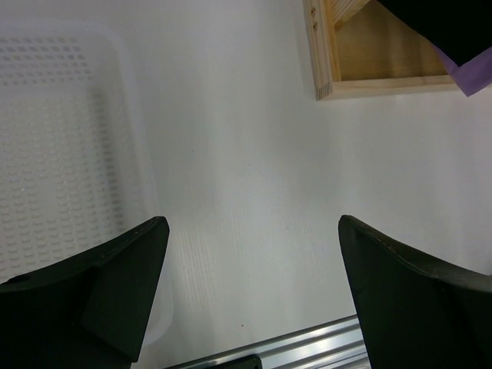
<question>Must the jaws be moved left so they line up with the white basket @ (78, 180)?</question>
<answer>yes</answer>
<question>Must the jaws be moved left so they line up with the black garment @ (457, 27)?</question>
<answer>no</answer>
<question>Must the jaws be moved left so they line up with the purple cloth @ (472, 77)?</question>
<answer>no</answer>
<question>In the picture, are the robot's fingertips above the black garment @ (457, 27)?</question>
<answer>no</answer>
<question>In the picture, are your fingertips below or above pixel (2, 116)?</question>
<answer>below</answer>
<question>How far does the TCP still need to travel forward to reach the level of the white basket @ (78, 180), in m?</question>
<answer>about 0.172 m</answer>
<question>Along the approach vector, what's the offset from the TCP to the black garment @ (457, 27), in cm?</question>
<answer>about 29.0 cm</answer>
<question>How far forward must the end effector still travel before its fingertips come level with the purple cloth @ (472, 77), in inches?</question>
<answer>about 11.7 in</answer>
